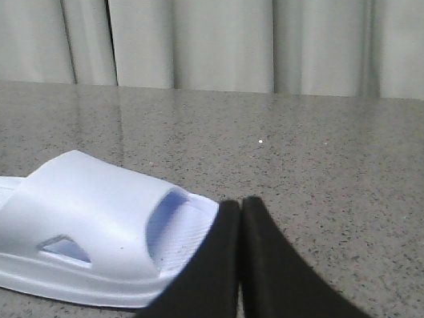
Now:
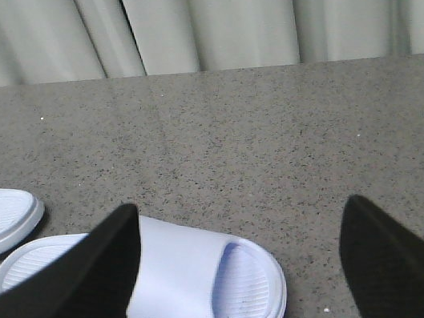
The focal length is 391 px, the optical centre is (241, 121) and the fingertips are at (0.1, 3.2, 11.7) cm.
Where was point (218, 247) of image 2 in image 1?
[159, 191]
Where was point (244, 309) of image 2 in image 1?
[183, 252]
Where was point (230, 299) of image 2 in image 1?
[169, 245]
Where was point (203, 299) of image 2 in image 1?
[136, 229]
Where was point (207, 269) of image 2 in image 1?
[143, 205]
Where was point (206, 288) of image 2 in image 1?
[141, 219]
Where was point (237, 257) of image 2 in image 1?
[185, 212]
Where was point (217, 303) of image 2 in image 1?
[154, 248]
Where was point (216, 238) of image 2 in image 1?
[157, 182]
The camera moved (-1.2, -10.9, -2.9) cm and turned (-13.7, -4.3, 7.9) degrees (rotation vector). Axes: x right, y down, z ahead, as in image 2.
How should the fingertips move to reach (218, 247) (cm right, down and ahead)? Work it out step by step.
In image 1: (159, 191)
Lens distortion: small
Without the rotation = (159, 191) rotated by (13.7, 4.3, -7.9) degrees = (194, 105)
Disparity in y = 105 - 247 = -142 px
Pixels from centre = 105 - 121 = -16 px
Depth = (focal length * move down - pixels from centre * move ahead) / disparity = (391 * (-10.9) - (-16) * (-2.9)) / (-142) = (-4261.9 - 46.4) / (-142) = -4308.3 / (-142) = 30.3 cm
Right of the camera = (x - centre x) * depth / focal length = (218 - 241) * 30.3 / 391 = -1.8 cm
Down from the camera = (y - centre y) * depth / focal length = (247 - 121) * 30.3 / 391 = 9.8 cm
From the fingertips = (right, down, depth) - fingertips = (-1.8, 9.8, 30.3) - (0.1, 3.2, 11.7) = (-1.9, 6.6, 18.6) cm
Would the fingertips close on that exact spot? no
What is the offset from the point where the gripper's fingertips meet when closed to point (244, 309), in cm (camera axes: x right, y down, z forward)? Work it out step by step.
In image 1: (183, 252)
Lens distortion: small
Without the rotation = (183, 252) rotated by (13.7, 4.3, -7.9) degrees = (226, 158)
Disparity in y = 158 - 309 = -151 px
Pixels from centre = 158 - 121 = 37 px
Depth = (focal length * move down - pixels from centre * move ahead) / disparity = (391 * (-10.9) - 37 * (-2.9)) / (-151) = (-4261.9 - (-107.3)) / (-151) = -4154.6 / (-151) = 27.5 cm
Right of the camera = (x - centre x) * depth / focal length = (244 - 241) * 27.5 / 391 = 0.2 cm
Down from the camera = (y - centre y) * depth / focal length = (309 - 121) * 27.5 / 391 = 13.2 cm
From the fingertips = (right, down, depth) - fingertips = (0.2, 13.2, 27.5) - (0.1, 3.2, 11.7) = (0.1, 10.0, 15.8) cm
Would the fingertips close on that exact spot? no
